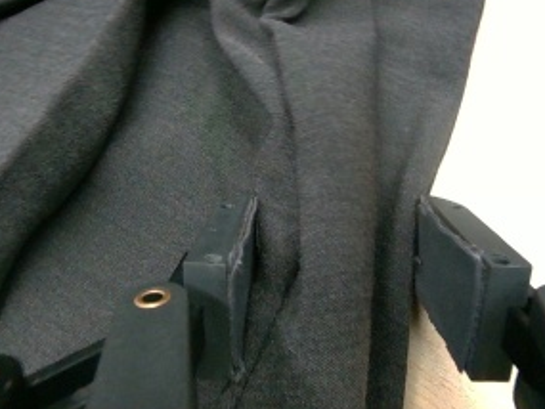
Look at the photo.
Question: What depth would a depth sensor at the camera report for the point at (23, 150)? Report lengths in m. Format: JSON
Answer: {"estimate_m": 0.112}

Question: Tell me how far into the scene the point at (350, 215) sits, measured from the camera. Report lengths in m. Format: JSON
Answer: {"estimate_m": 0.090}

Question: Guess how far the point at (153, 8) is from the lens. Report lengths in m. Format: JSON
Answer: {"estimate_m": 0.167}

Question: How far does the camera sit from the point at (406, 302)? Report lengths in m. Format: JSON
Answer: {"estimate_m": 0.092}

Question: Tell me whether the point at (230, 352) is closer to the camera than the point at (157, 197). Format: JSON
Answer: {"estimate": true}

